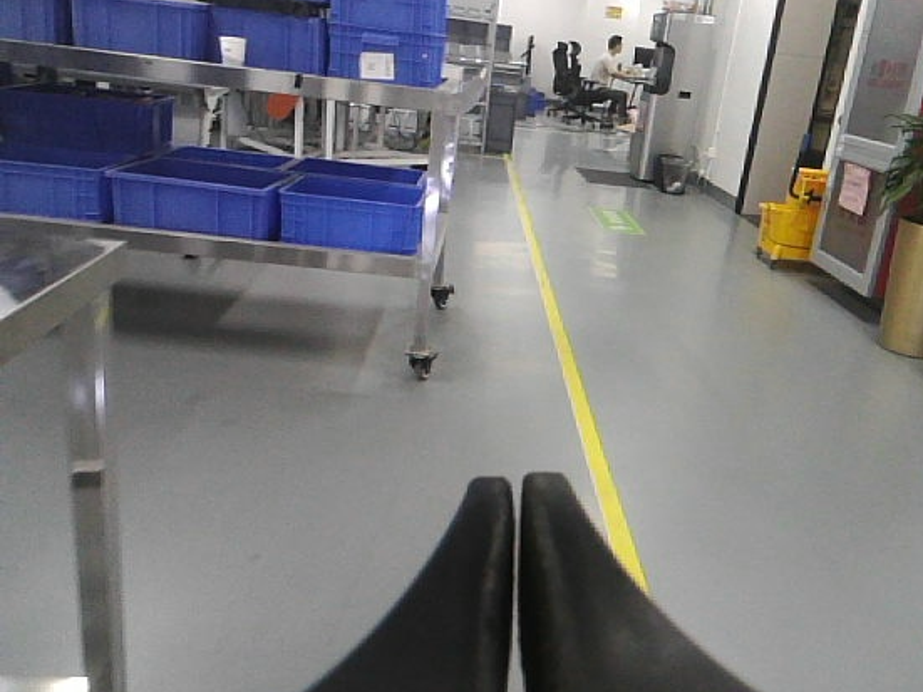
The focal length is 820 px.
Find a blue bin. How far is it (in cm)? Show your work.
Location: (329, 211)
Endpoints: (282, 207), (420, 221)
Size in pixels = sqrt((420 - 282)**2 + (221 - 207)**2) = 139 px
Real size ~ 39.2 cm
Distance from the camera = focal length * real size / size in pixels = 820 * 39.2 / 139 = 231.3 cm
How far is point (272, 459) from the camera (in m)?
1.977
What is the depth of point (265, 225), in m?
2.351
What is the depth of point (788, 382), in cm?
288.4
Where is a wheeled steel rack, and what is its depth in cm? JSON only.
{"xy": [448, 101], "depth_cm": 222.7}
